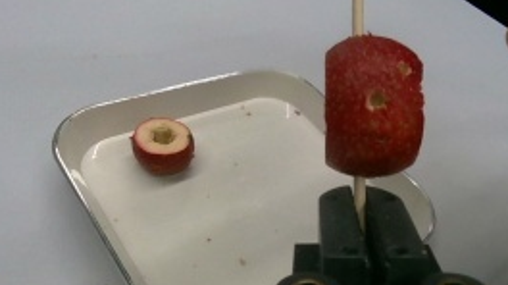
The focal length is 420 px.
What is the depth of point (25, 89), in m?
0.231
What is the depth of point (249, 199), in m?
0.215
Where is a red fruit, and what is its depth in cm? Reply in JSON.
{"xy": [374, 68], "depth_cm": 8.2}
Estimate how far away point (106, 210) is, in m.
0.191
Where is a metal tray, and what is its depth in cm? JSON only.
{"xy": [201, 230], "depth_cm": 19.6}
